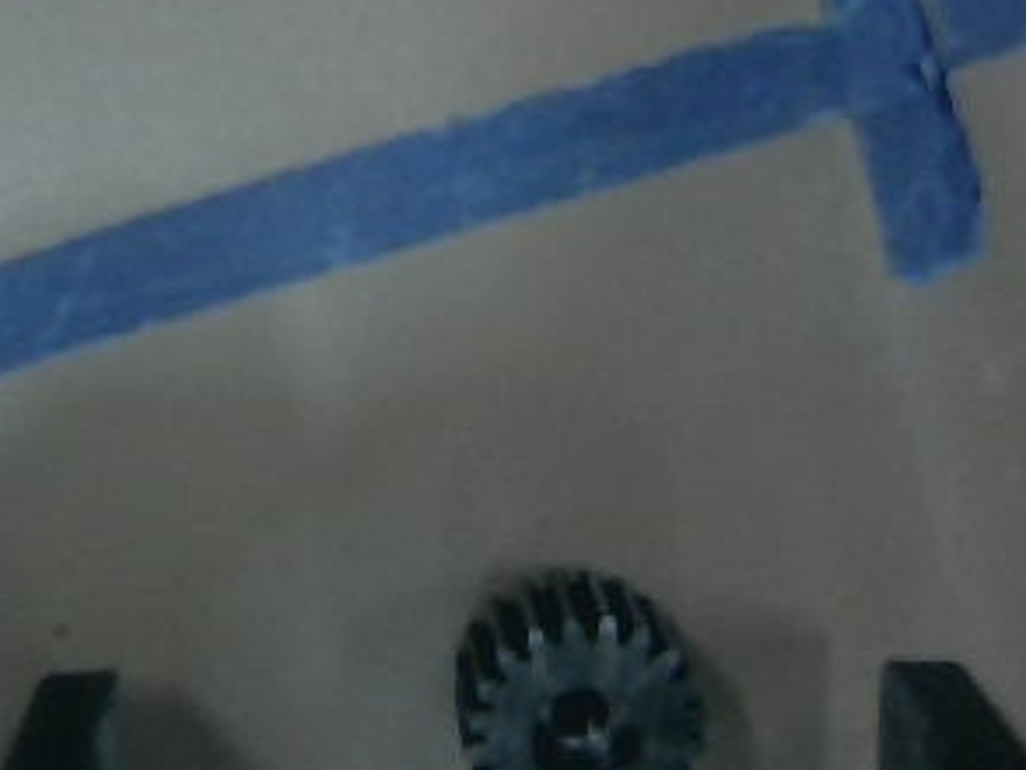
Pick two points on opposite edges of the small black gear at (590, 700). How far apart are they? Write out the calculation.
True span ≈ 2.2 cm
Edge pixels: (467, 748), (685, 663)
Span in pixels = √((685 − 467)² + (748 − 663)²) = 234 px
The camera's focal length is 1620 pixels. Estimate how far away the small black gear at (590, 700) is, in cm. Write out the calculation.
Distance = focal length × true span / span in pixels = 1620 × 2.2 / 234 = 15.2 cm
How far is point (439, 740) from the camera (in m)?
0.157
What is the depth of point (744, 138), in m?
0.149
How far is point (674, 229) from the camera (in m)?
0.150
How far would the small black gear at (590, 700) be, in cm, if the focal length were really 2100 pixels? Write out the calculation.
Distance = focal length × true span / span in pixels = 2100 × 2.2 / 234 = 19.7 cm
